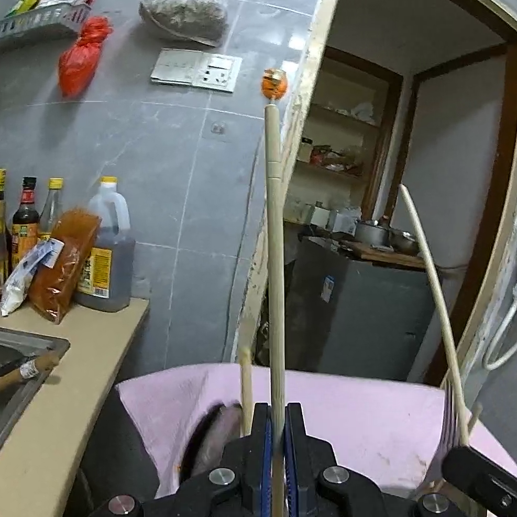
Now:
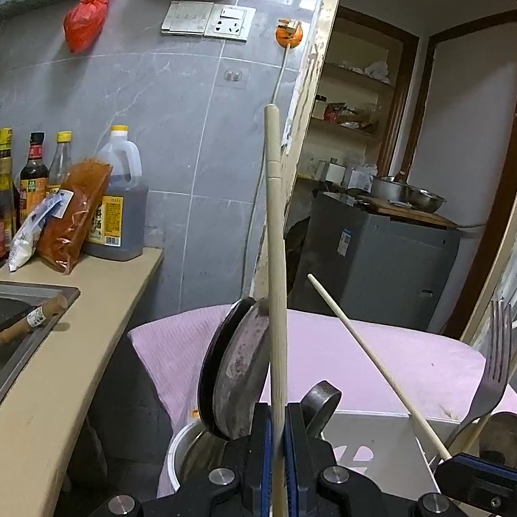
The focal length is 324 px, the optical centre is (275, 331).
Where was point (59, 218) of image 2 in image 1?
[50, 268]
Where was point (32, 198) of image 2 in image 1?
[23, 243]
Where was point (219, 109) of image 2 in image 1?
[205, 162]
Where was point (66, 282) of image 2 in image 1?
[56, 333]
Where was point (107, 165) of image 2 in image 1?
[96, 217]
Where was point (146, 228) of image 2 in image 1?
[133, 279]
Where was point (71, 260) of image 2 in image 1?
[61, 309]
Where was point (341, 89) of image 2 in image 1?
[327, 131]
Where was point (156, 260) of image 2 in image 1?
[143, 311]
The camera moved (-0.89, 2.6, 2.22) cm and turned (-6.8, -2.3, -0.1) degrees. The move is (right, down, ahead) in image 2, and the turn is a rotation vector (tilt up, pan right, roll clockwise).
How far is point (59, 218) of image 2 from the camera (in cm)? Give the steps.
Match in image 1: (50, 268)
Lens distortion: too large to triangulate
Depth ≈ 43.3 cm
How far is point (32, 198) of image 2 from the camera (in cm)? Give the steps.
Match in image 1: (23, 243)
Lens distortion: too large to triangulate
Depth ≈ 45.8 cm
